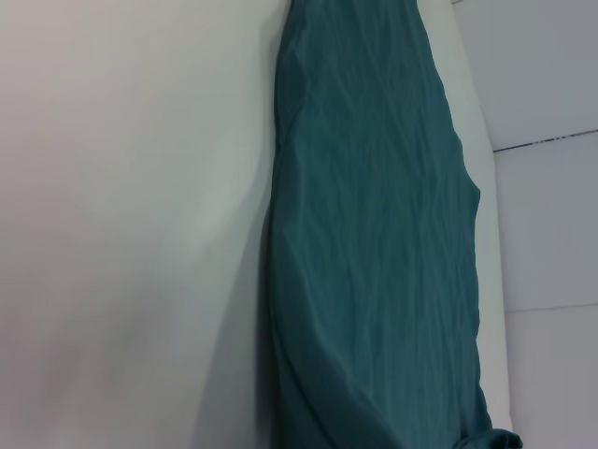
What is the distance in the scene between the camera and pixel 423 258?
1.740ft

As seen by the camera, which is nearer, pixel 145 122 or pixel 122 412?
pixel 122 412

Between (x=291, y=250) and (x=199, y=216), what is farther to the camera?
(x=291, y=250)

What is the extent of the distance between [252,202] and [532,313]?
873 millimetres

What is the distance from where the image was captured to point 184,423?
197 millimetres

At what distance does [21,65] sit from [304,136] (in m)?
0.174

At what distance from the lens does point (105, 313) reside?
172 millimetres

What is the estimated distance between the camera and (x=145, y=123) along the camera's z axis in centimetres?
20.2

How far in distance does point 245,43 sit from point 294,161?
62mm

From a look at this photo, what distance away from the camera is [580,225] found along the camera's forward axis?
104.1cm

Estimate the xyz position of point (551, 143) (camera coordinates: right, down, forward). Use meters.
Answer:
(0.521, -0.171, 1.158)

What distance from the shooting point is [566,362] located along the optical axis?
3.043ft

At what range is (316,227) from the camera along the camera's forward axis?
313 millimetres

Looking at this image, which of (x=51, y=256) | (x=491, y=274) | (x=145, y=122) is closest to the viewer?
(x=51, y=256)

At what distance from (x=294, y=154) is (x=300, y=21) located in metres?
0.096

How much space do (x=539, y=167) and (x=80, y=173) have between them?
112.6 centimetres

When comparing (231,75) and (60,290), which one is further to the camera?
(231,75)

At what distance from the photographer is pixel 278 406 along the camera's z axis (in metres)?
0.256

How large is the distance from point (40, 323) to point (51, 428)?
2.8cm

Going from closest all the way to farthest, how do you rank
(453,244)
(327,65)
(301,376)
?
(301,376) → (327,65) → (453,244)

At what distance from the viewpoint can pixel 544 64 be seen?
1025 mm

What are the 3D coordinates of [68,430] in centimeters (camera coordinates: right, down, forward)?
(-6.0, 5.4, 15.5)

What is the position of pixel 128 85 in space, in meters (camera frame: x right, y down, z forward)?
(-0.057, -0.049, 0.197)
